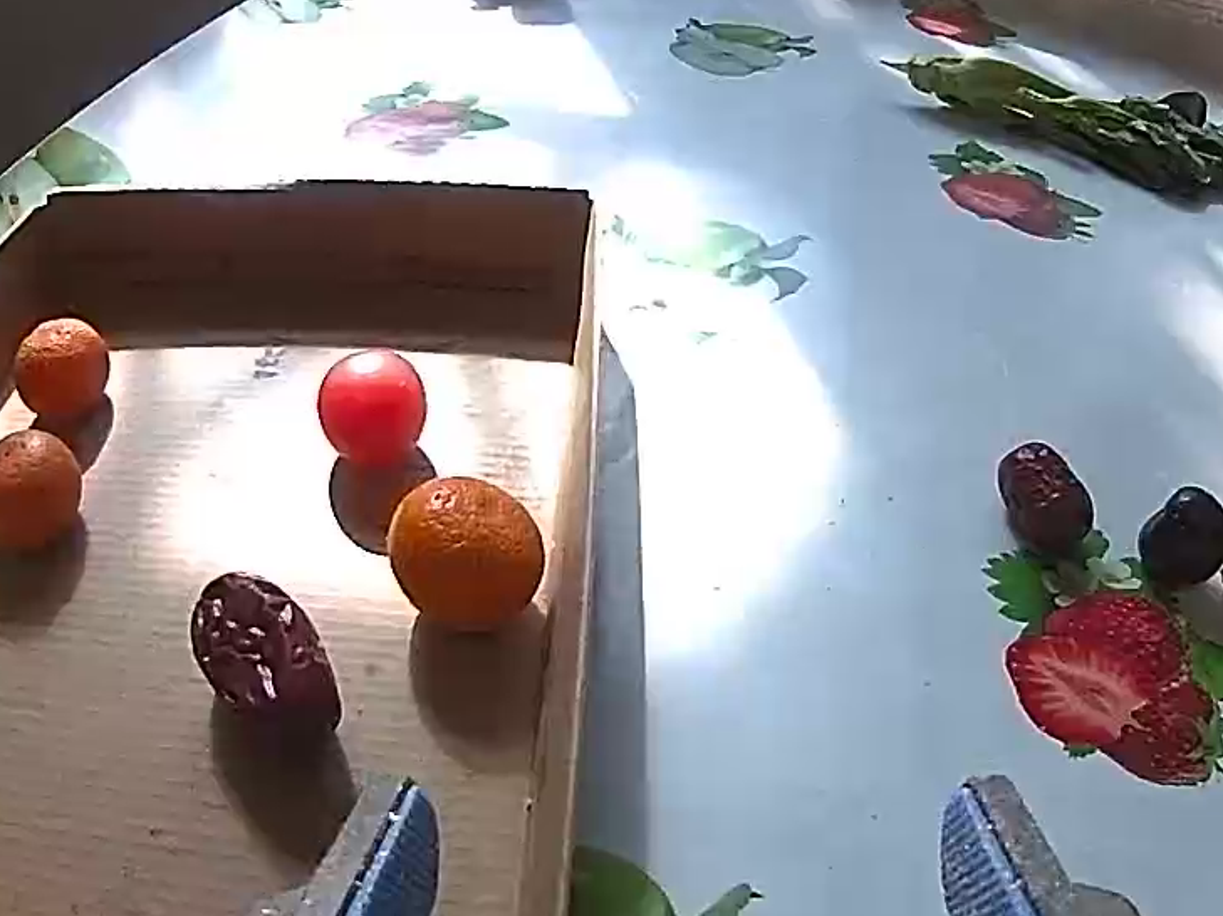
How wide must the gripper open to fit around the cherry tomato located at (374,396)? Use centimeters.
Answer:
The cherry tomato located at (374,396): about 2.8 cm.
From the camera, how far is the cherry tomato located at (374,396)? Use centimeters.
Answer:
That's 25.3 cm.
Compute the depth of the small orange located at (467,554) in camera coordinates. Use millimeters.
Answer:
About 216 mm from the camera.
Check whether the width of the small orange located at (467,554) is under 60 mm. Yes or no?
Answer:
Yes.
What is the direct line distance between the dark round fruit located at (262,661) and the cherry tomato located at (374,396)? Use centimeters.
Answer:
Around 8.4 cm, point to point.
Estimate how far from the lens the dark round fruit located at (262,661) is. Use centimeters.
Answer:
I'd estimate 19.5 cm.
